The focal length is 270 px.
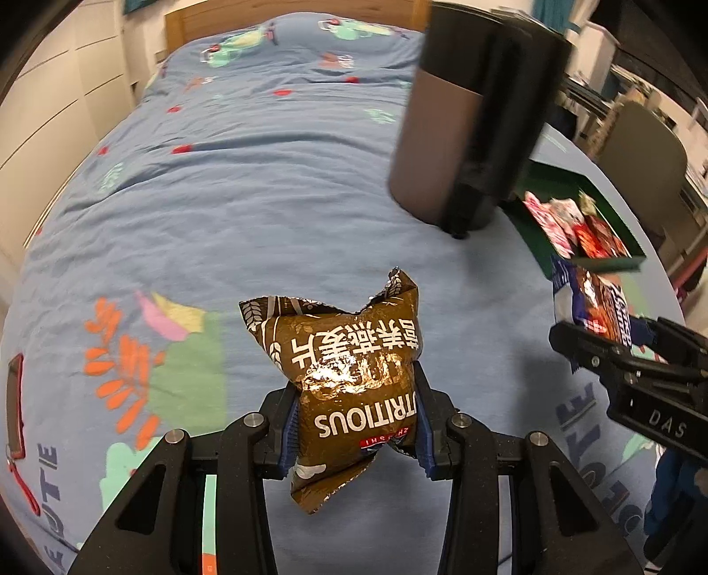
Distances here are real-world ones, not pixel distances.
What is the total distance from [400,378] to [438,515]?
133 mm

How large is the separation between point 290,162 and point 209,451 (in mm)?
326

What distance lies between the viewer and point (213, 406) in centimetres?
16.7

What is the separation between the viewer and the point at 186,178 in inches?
11.38

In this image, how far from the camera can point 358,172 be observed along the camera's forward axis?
30.6 cm

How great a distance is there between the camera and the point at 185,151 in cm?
32.3

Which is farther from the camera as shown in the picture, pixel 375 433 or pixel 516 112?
pixel 516 112

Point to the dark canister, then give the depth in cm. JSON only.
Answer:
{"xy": [469, 120], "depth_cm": 17.6}

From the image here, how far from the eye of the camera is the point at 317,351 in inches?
3.65

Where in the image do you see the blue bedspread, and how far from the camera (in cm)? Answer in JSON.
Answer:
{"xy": [221, 186], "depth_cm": 27.8}

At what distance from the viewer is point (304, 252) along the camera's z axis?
23.7 centimetres

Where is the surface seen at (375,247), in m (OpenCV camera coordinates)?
(0.019, -0.047, 0.244)

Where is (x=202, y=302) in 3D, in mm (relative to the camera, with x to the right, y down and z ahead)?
(-131, 3, 206)

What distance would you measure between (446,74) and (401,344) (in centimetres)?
21.6

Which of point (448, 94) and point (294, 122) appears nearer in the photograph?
point (448, 94)

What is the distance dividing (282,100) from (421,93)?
0.39 metres

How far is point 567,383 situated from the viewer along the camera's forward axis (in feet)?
0.60

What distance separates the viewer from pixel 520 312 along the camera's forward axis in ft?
0.71
